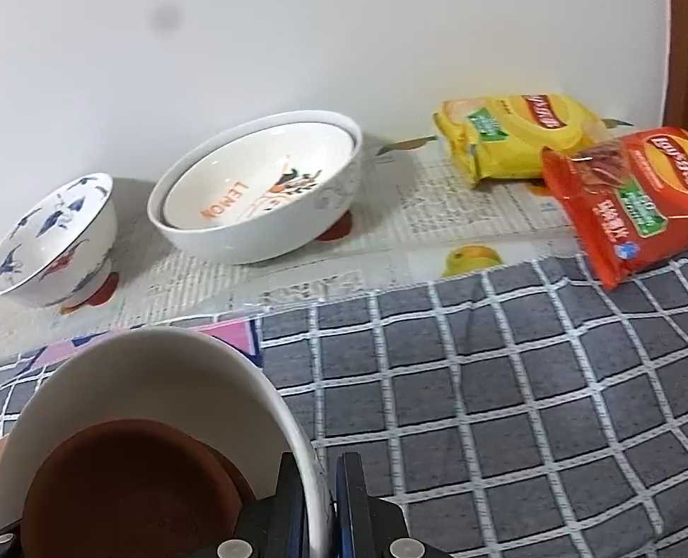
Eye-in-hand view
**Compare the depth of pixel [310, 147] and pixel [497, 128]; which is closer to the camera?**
Pixel [497, 128]

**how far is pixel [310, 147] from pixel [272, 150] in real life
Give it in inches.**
1.7 inches

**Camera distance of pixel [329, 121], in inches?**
16.0 inches

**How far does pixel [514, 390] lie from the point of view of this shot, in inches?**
9.4 inches

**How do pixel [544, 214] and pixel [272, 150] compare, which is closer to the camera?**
Pixel [544, 214]

